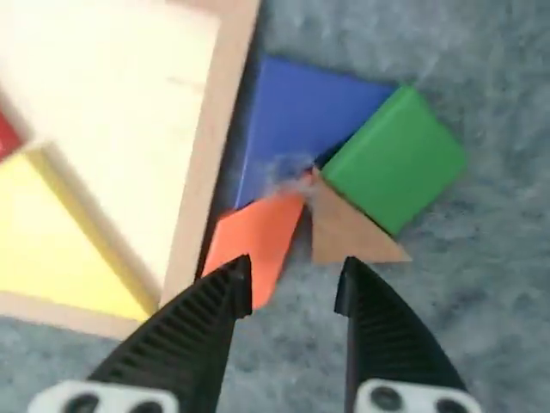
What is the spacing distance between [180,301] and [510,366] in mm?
135

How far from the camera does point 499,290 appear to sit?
0.481 feet

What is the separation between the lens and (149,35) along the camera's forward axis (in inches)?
4.68

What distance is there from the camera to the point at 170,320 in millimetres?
94

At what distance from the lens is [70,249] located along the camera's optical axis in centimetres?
12.9

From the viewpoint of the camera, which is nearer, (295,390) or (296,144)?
(296,144)

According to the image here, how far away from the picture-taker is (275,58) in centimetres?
11.4

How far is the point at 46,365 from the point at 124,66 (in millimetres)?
118

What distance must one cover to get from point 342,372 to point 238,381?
42 mm

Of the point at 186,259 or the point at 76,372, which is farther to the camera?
the point at 76,372

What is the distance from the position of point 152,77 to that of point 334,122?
0.193 ft

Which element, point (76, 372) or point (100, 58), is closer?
point (100, 58)

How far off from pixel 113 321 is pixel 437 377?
4.22 inches

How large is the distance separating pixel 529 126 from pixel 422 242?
0.171 ft

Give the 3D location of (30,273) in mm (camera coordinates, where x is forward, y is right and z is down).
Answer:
(131, -85, 22)

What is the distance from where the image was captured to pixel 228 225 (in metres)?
0.13

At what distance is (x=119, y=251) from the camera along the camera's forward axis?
13.6 cm

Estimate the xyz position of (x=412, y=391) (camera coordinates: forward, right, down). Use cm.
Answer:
(7.4, 2.5, 3.5)

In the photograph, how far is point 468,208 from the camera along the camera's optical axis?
13.8cm

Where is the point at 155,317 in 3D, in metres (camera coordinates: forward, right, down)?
(0.095, -0.031, 0.027)

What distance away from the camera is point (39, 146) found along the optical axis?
12.7 cm
